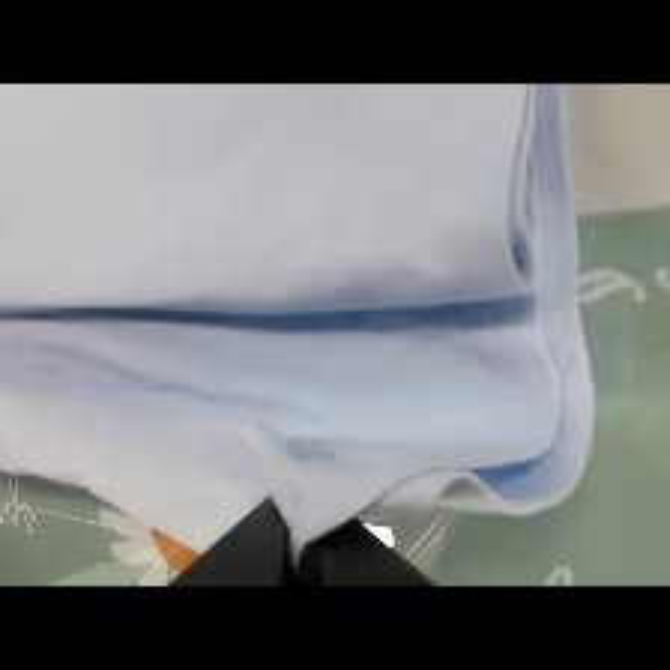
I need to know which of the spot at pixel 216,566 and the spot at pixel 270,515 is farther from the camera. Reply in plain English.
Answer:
It would be the spot at pixel 270,515.
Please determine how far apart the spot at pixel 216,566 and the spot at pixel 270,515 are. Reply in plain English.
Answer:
About 31 millimetres, straight-line.
